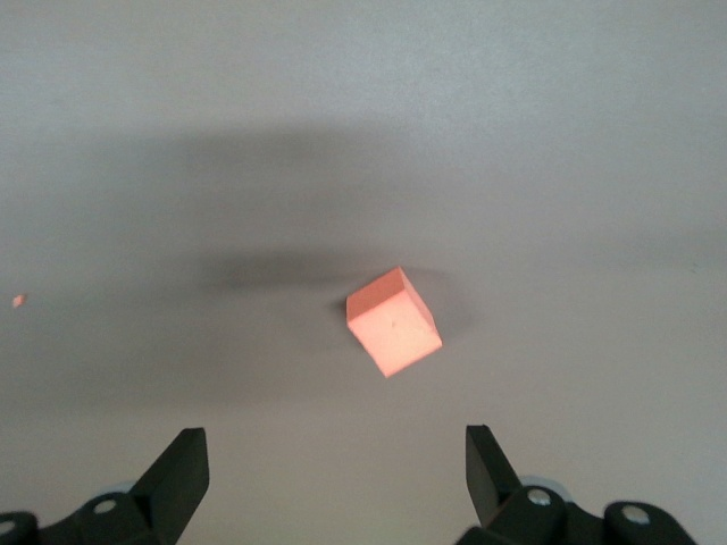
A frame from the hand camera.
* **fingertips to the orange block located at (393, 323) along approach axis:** 21.0 centimetres
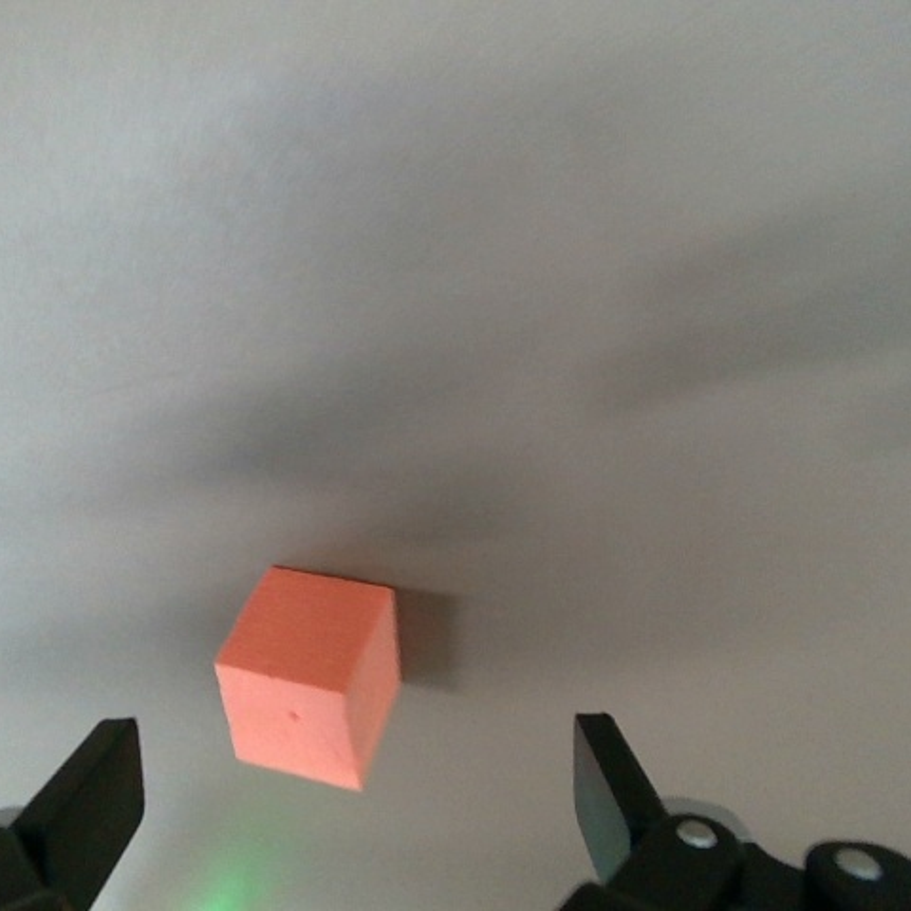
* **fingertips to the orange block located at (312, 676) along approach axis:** 12.3 centimetres
